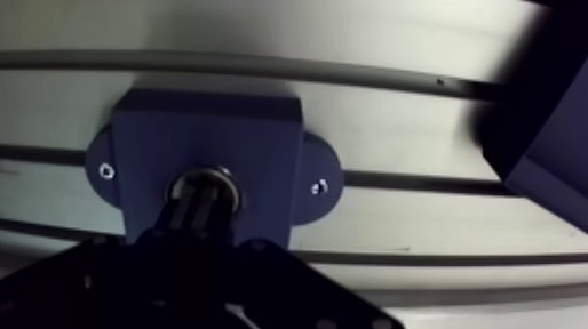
what is distance between the spot at pixel <368, 235> and the spot at pixel <42, 235>
Measure in centimeters. Round it. Don't use digits.
eighteen centimetres
what is distance between the spot at pixel <470, 24> and the spot at pixel <423, 40>
Measure in centimeters. Round it. Don't use digits.
two centimetres
what is distance between the spot at pixel <273, 142> and the spot at pixel <240, 110>
Measure in centimeters. Round it. Don't use digits.
two centimetres
Please report how much more distance separates the camera from the spot at pixel <368, 235> than from the spot at pixel <240, 110>. Measure in centimeters. Round it. Don't use digits.
five centimetres
